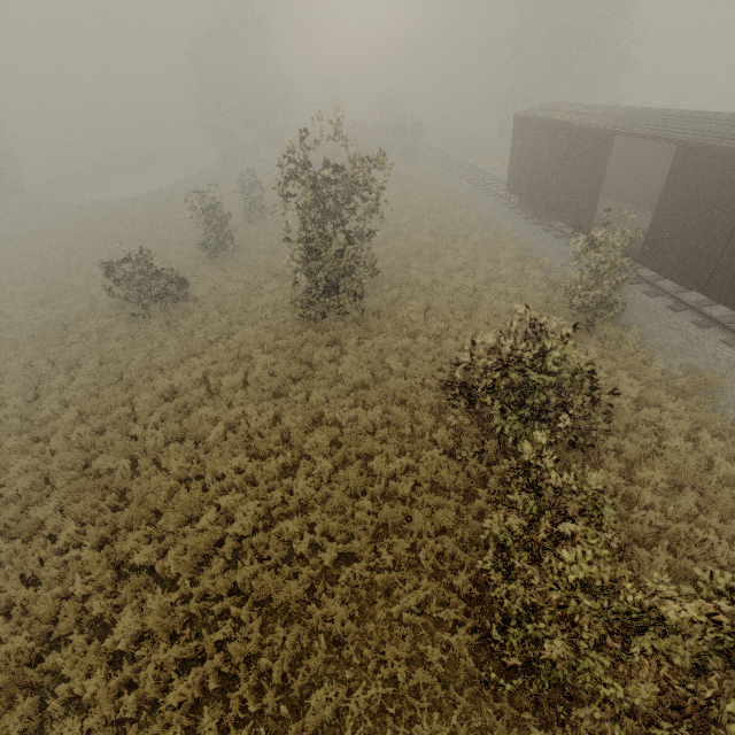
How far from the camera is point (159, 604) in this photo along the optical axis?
292 inches

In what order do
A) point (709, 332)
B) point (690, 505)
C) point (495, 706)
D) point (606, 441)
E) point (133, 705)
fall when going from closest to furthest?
point (495, 706), point (133, 705), point (690, 505), point (606, 441), point (709, 332)

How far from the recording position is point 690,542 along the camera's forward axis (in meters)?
6.99

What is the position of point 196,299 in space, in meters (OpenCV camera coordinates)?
(-8.51, -3.41, 18.33)

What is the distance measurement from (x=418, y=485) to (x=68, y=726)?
7.29 m

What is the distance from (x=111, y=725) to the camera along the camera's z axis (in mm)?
6039

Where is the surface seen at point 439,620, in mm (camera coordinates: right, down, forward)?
(1302, 4592, 6664)

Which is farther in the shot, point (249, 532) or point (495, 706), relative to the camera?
point (249, 532)

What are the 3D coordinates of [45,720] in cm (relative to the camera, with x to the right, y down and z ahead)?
(-542, 594, 618)

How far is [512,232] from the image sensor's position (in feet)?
63.6

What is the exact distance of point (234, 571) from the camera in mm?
7535

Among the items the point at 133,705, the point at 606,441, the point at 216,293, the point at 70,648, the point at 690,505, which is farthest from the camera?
the point at 216,293

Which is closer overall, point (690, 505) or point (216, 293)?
point (690, 505)

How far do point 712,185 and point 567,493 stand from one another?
33.8ft

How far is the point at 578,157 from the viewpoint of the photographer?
1469 centimetres

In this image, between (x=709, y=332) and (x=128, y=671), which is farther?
(x=709, y=332)

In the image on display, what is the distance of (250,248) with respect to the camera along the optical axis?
73.0 feet

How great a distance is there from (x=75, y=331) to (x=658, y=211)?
2336 cm

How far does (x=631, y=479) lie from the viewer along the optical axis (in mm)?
8375

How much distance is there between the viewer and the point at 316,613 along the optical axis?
21.8ft
